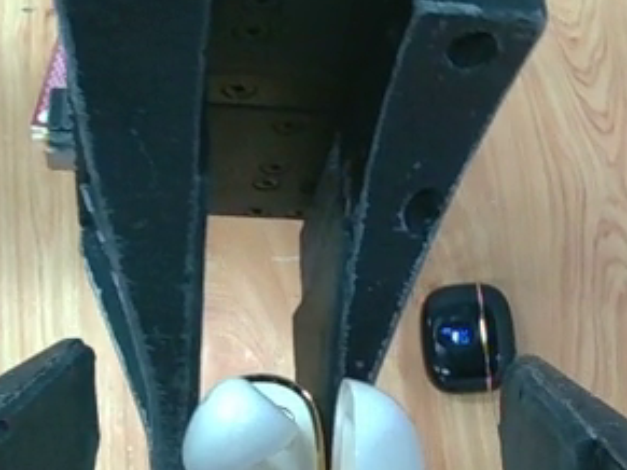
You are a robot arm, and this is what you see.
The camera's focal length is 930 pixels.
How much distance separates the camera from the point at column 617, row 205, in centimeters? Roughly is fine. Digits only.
47
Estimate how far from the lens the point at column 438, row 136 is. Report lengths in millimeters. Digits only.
151
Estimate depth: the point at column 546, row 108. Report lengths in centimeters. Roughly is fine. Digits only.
49
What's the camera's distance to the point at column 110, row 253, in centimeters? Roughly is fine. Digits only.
16
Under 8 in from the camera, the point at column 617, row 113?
nope
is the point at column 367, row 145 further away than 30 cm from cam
nope
